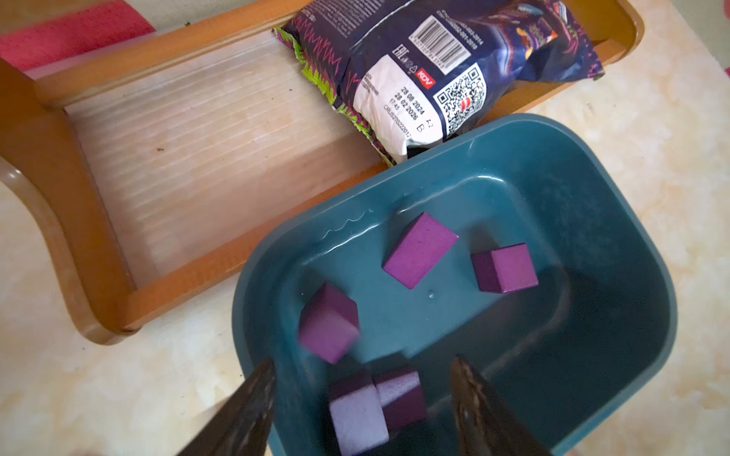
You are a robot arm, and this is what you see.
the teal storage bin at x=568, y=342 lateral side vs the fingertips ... right
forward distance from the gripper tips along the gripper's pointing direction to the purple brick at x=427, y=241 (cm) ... 9.2
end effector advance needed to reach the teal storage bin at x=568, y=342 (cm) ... 6.7
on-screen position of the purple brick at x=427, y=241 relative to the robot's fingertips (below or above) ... above
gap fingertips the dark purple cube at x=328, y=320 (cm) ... 7.2
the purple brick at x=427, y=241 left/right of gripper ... right
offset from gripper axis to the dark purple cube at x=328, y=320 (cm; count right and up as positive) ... -2.1, -3.8
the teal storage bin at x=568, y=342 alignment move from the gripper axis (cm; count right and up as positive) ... 15.3, -7.0
